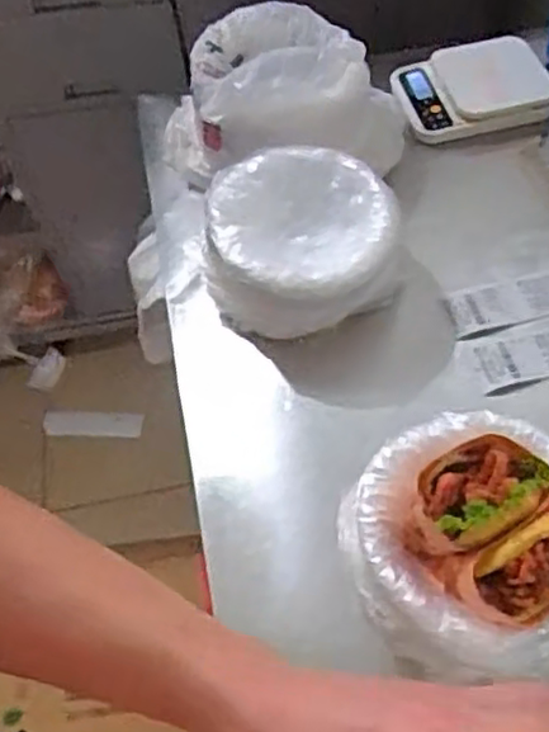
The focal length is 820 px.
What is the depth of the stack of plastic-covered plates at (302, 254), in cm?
81.4
